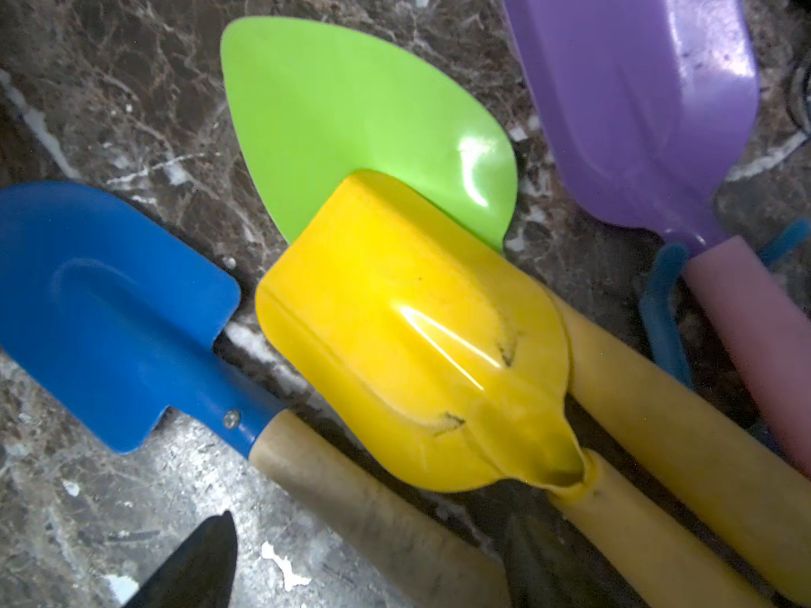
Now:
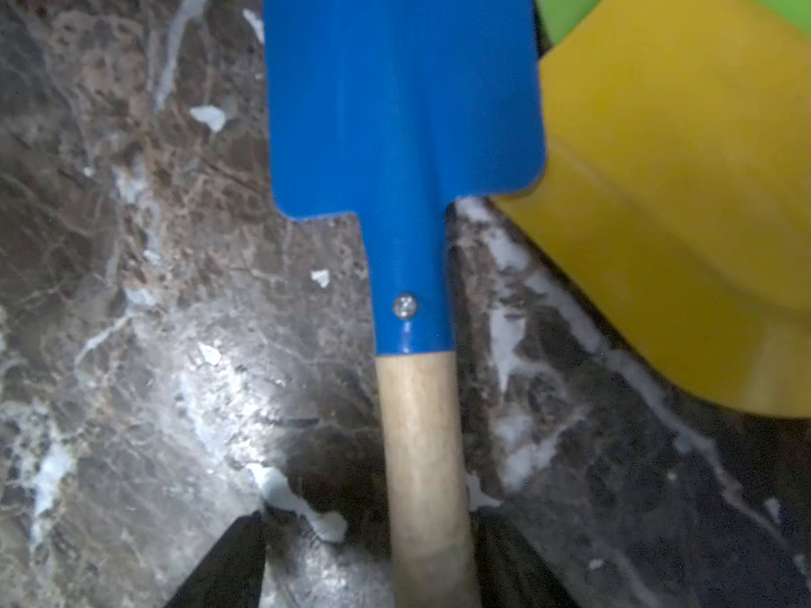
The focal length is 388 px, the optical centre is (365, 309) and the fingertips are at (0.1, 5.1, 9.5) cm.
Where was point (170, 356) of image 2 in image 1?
[40, 494]
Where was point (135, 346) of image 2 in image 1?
[12, 490]
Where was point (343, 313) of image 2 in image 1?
[172, 443]
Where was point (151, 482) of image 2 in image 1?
[27, 603]
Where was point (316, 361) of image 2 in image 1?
[154, 483]
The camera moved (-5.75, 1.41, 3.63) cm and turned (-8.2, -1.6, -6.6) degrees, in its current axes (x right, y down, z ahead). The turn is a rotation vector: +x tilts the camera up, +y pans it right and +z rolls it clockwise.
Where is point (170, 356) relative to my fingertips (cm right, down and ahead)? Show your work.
In image 1: (40, 494)
Lens distortion: small
Without the rotation = (40, 494) rotated by (8.2, 1.6, 6.6) degrees = (58, 392)
Parallax in x = 58 - 170 = -112 px
Pixels from centre = 58 - 365 = -307 px
Depth = (focal length * move right - pixels from centre * move ahead) / parallax = (388 * (-5.75) - (-307) * 3.63) / (-112) = (-2231 - (-1114.41)) / (-112) = -1116.59 / (-112) = 10.0 cm
Right of the camera = (x - centre x) * depth / focal length = (170 - 365) * 10.0 / 388 = -5.0 cm
Down from the camera = (y - centre y) * depth / focal length = (356 - 309) * 10.0 / 388 = 1.2 cm
From the fingertips = (right, down, depth) - fingertips = (-5.0, 1.2, 10.0) - (0.1, 5.1, 9.5) = (-5.1, -3.9, 0.5) cm
Between the fingers? no
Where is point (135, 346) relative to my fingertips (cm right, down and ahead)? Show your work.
In image 1: (12, 490)
Lens distortion: small
Without the rotation = (12, 490) rotated by (8.2, 1.6, 6.6) degrees = (33, 386)
Parallax in x = 33 - 135 = -102 px
Pixels from centre = 33 - 365 = -332 px
Depth = (focal length * move right - pixels from centre * move ahead) / parallax = (388 * (-5.75) - (-332) * 3.63) / (-102) = (-2231 - (-1205.16)) / (-102) = -1025.84 / (-102) = 10.1 cm
Right of the camera = (x - centre x) * depth / focal length = (135 - 365) * 10.1 / 388 = -6.0 cm
Down from the camera = (y - centre y) * depth / focal length = (346 - 309) * 10.1 / 388 = 1.0 cm
From the fingertips = (right, down, depth) - fingertips = (-6.0, 1.0, 10.1) - (0.1, 5.1, 9.5) = (-6.1, -4.1, 0.6) cm
Between the fingers? no
